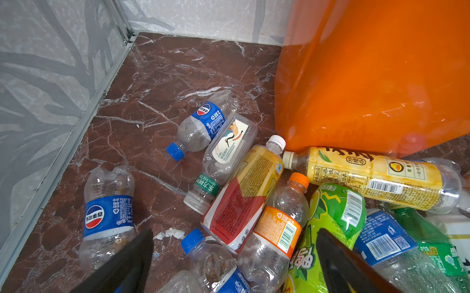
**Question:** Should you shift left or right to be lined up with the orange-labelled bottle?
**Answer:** right

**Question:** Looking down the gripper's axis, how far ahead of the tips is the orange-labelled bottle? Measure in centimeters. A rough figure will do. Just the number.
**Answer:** 9

